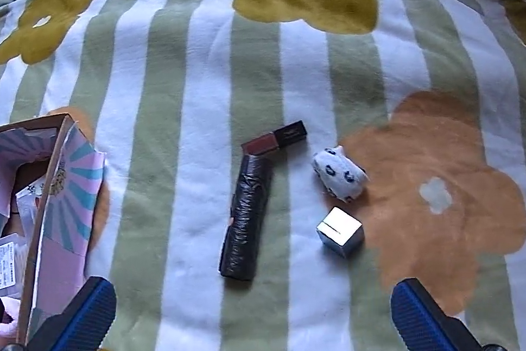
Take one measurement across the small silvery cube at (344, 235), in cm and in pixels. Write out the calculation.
Physical size ≈ 5.1 cm
Edge pixels: (323, 218), (359, 247)
Apparent size = √((359 − 323)² + (247 − 218)²) = 46 px
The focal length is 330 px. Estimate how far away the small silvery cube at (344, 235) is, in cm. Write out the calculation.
Depth = focal length × physical size ÷ apparent size = 330 × 5.1 ÷ 46 = 36.6 cm
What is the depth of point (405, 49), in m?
0.40
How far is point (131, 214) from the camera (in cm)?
40.5
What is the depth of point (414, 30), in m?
0.41
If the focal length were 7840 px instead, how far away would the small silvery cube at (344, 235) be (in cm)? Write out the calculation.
Depth = focal length × physical size ÷ apparent size = 7840 × 5.1 ÷ 46 = 869.2 cm
